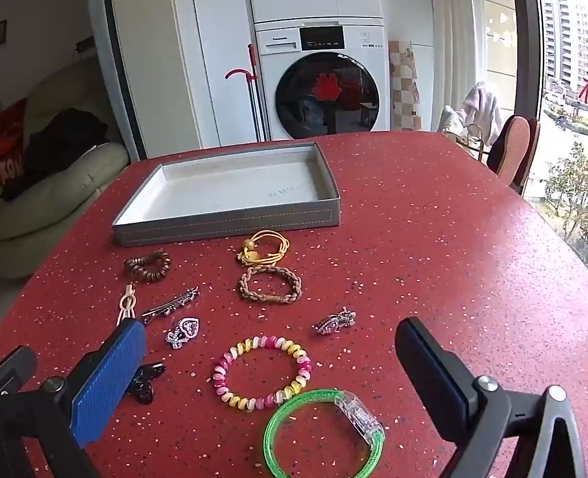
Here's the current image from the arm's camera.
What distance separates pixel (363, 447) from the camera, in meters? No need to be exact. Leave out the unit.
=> 0.15
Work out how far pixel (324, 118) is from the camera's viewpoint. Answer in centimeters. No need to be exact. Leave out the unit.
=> 134
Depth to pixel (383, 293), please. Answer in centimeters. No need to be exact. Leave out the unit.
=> 26
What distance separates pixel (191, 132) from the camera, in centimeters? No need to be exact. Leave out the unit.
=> 109
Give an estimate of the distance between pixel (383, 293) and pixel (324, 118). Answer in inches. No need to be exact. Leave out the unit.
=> 49
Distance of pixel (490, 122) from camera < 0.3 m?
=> no
